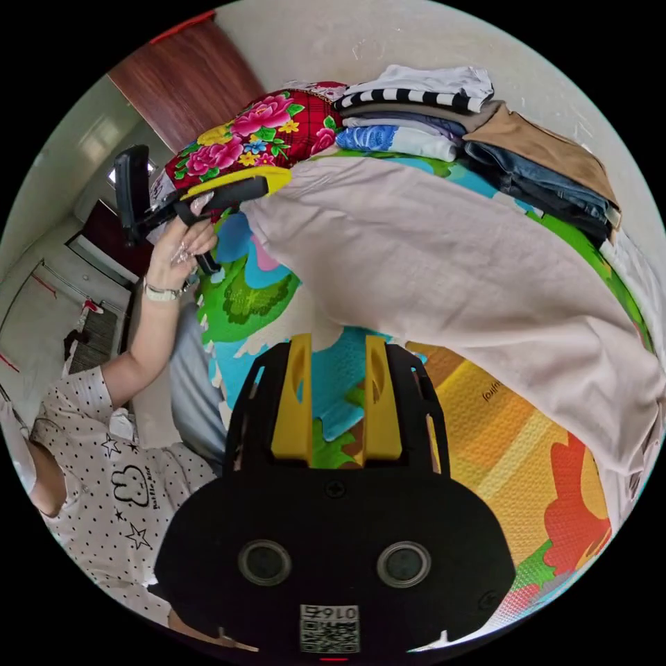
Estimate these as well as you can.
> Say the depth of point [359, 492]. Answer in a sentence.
The depth is 0.04 meters.
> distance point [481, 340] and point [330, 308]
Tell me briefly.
0.19 meters
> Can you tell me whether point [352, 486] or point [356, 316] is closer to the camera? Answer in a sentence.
It's point [352, 486].
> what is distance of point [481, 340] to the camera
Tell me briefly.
0.19 meters.
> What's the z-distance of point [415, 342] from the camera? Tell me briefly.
0.22 meters from the camera.
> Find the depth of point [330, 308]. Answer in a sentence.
Point [330, 308] sits about 0.26 meters away.
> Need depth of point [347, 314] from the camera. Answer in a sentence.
It's about 0.25 meters away.
